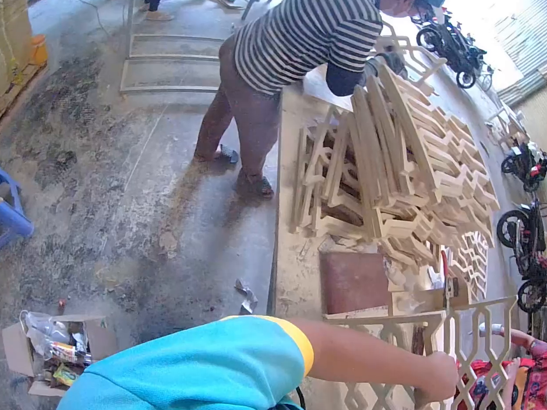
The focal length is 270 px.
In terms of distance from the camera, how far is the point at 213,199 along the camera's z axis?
149.2 centimetres

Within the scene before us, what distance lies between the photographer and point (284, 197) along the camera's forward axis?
686 mm

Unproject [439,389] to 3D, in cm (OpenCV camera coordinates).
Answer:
(24.9, 26.4, 27.0)

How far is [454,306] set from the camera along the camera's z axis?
2.039 ft

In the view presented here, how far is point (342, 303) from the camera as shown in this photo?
1.970 ft

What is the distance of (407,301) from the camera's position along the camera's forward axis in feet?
2.275

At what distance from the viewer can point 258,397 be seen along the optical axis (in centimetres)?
16.2

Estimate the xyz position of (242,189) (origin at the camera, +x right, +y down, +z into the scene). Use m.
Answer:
(-0.184, -0.090, 1.581)

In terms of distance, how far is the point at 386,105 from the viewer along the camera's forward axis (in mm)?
543

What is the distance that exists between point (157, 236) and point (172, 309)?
378mm

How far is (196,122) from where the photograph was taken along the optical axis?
1654 mm

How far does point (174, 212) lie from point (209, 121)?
51.6 centimetres

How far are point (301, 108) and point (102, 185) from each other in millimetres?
1123

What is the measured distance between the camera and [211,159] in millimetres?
1526

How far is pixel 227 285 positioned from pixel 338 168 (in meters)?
0.942

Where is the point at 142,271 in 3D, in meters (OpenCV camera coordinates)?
(-0.647, 0.316, 1.183)

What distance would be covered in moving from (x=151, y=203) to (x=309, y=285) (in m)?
1.056

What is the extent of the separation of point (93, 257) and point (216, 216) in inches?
28.18
